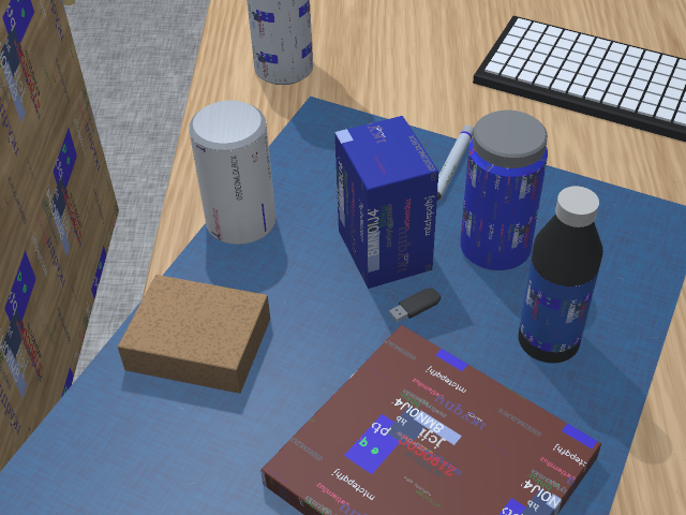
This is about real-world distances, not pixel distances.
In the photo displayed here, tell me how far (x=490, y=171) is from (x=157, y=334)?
302 millimetres

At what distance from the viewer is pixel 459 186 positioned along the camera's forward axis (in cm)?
94.6

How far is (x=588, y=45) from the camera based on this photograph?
1.080m

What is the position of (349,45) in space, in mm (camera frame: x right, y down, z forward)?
(8, -245, 1115)

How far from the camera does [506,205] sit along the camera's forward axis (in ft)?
2.629

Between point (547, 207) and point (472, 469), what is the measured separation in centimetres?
31.6

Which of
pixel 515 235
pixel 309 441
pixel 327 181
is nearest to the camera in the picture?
pixel 309 441

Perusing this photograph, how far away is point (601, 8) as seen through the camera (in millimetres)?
1159

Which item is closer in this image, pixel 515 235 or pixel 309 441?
pixel 309 441

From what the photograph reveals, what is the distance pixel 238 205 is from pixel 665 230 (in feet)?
1.313

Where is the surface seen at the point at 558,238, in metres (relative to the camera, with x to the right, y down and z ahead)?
(0.160, -0.014, 0.707)

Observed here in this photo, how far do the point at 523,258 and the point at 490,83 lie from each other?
26.8cm

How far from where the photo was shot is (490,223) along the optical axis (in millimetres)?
821

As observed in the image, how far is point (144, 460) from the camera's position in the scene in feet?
2.439

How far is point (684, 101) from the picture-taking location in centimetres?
100.6

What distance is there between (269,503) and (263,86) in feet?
1.675

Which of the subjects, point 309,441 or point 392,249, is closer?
point 309,441

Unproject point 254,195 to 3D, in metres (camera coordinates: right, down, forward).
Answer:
(-0.078, -0.055, 0.857)

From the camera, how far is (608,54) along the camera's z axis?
106.5 cm

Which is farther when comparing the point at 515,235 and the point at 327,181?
the point at 327,181

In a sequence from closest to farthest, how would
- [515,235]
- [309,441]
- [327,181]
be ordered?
[309,441]
[515,235]
[327,181]

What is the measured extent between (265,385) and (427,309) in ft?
0.513

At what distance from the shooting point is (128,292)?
1.724 metres
